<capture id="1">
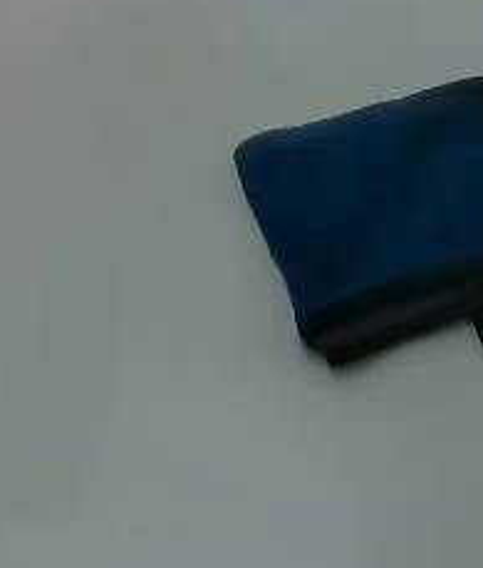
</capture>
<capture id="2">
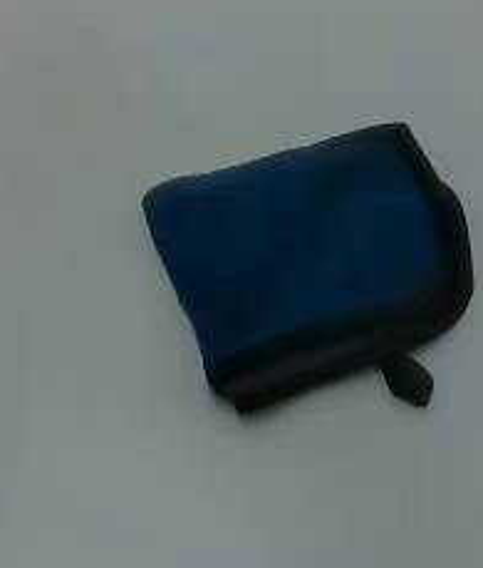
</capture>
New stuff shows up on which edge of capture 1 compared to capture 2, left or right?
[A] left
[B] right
A
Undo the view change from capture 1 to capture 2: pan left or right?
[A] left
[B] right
A
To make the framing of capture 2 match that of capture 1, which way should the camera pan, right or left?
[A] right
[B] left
B
